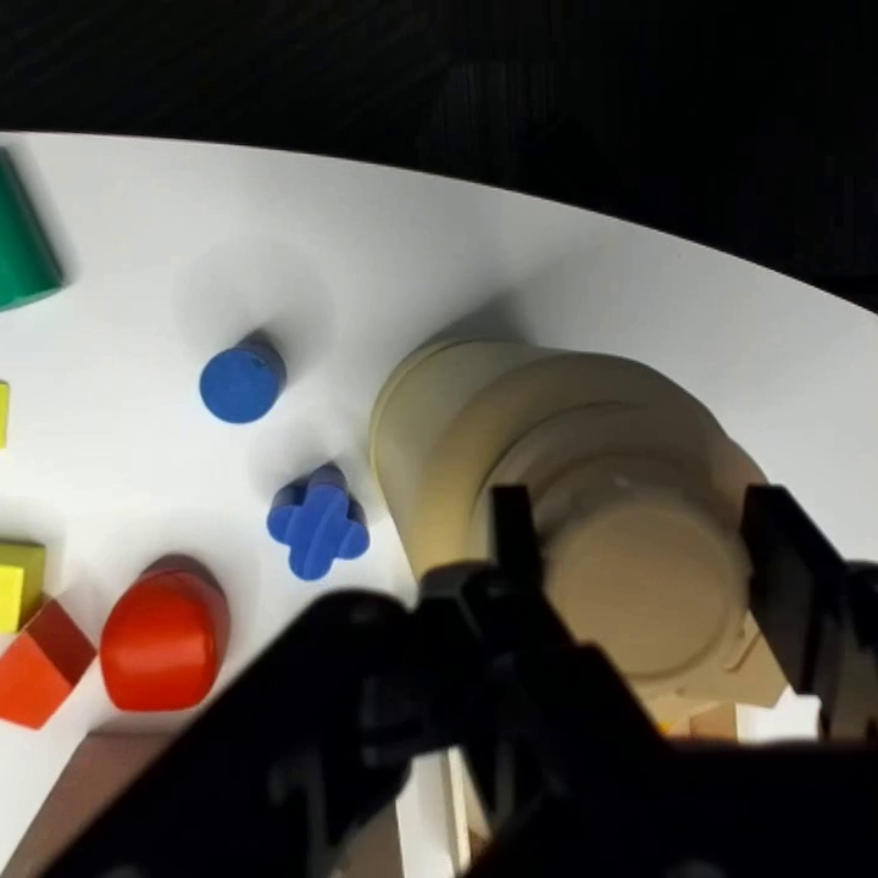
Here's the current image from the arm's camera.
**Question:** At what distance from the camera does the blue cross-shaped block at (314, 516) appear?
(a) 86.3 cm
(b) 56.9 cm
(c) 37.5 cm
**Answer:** c

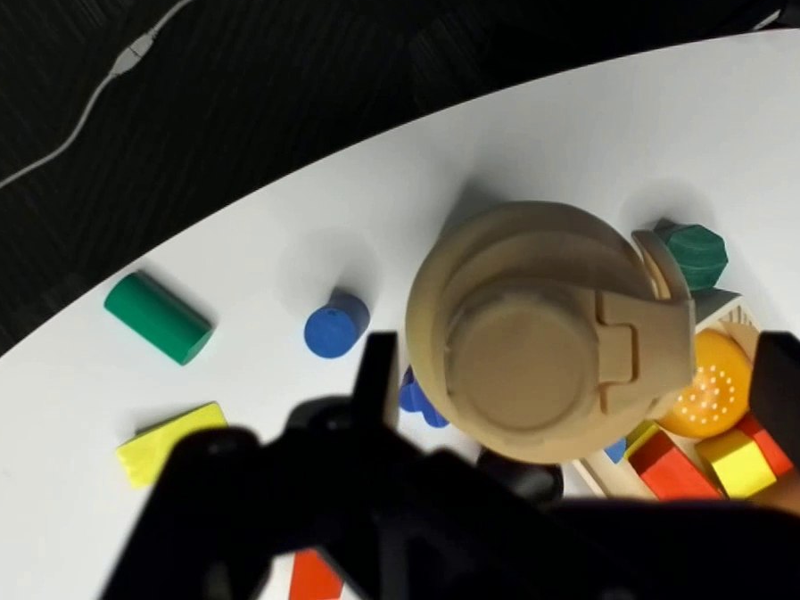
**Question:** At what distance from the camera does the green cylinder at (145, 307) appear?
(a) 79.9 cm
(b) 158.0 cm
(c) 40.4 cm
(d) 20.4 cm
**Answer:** c

